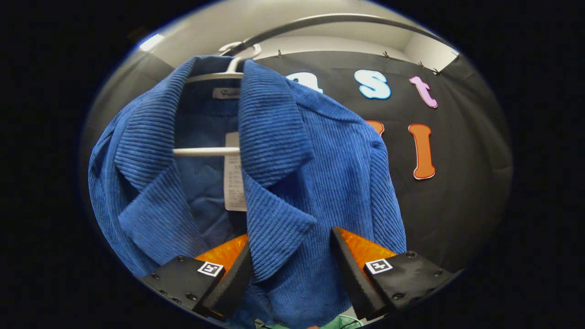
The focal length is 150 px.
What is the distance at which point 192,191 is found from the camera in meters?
0.124

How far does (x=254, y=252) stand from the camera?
0.274 feet

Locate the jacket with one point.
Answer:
(292,173)

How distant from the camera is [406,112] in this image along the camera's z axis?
543 millimetres

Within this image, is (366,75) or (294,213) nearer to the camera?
(294,213)

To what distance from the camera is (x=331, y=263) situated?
0.372 feet

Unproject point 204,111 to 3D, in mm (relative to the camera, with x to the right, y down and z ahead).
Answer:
(-104, -74, 136)

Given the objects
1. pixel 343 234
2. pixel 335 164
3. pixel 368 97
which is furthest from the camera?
pixel 368 97

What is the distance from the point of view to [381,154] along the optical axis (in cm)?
13.5

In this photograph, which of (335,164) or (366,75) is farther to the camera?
(366,75)

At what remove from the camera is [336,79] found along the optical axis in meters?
0.631

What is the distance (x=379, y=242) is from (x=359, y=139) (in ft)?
0.424

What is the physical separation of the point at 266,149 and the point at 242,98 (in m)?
0.054

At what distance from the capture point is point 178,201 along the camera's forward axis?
83mm

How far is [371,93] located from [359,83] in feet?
0.316

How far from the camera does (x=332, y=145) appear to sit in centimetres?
14.5

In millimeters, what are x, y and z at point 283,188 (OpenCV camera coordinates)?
(-8, 17, 104)

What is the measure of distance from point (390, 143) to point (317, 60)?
71.4 centimetres
